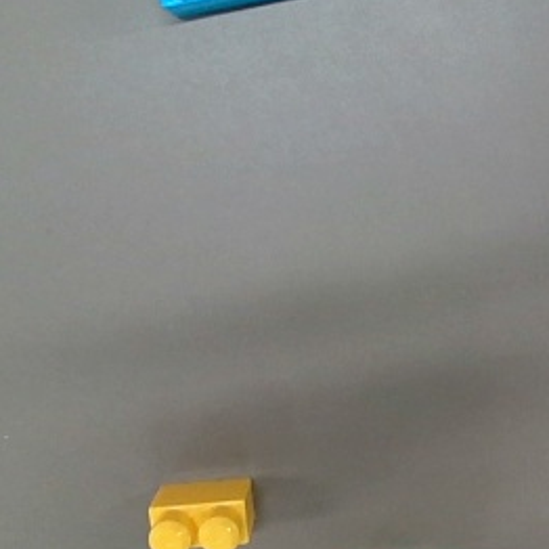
distance camera to the yellow block @ column 208, row 516	20.5in
grip width for the yellow block @ column 208, row 516	2.6in
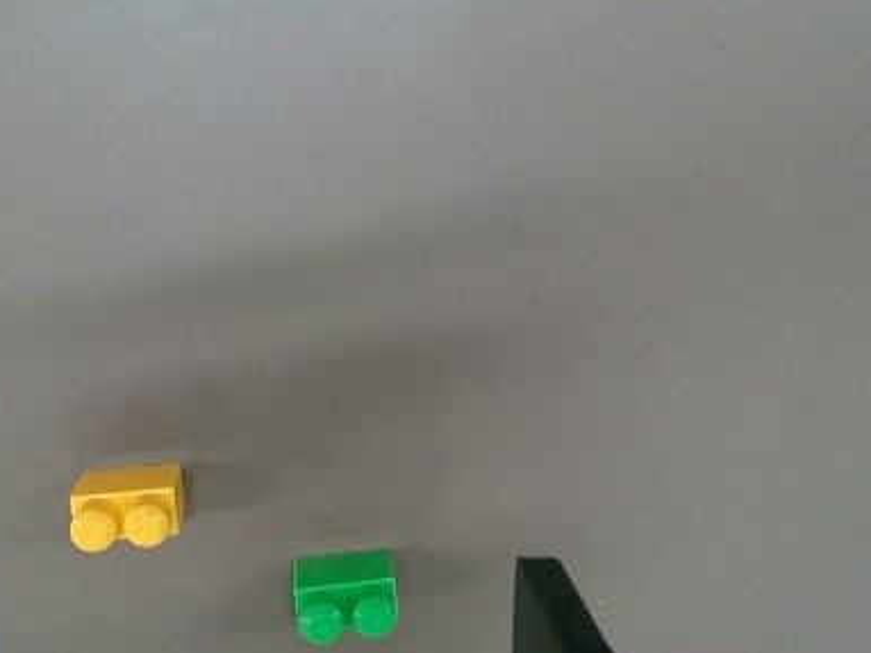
distance camera to the green brick @ column 339, row 590	21.3in
grip width for the green brick @ column 339, row 590	1.8in
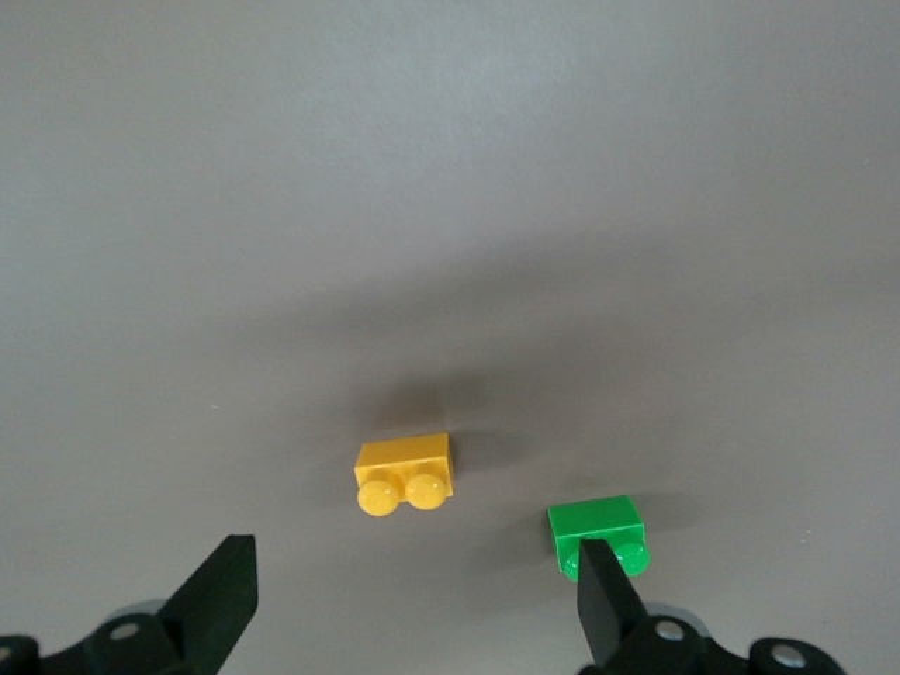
distance camera to the green brick @ column 611, row 519	15.4in
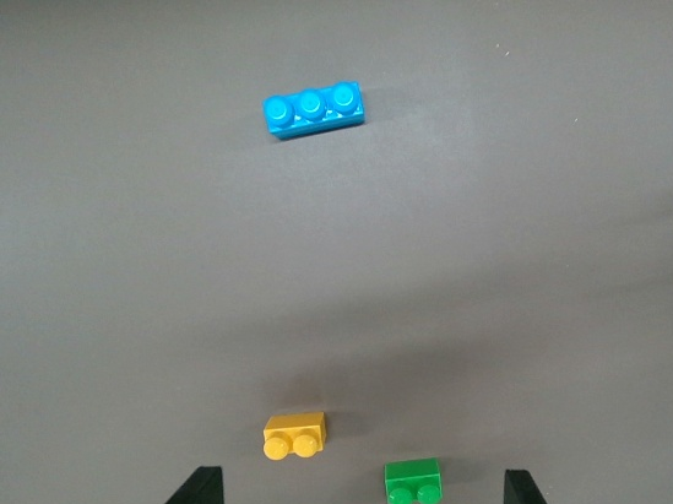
distance camera to the green brick @ column 412, row 481	21.2in
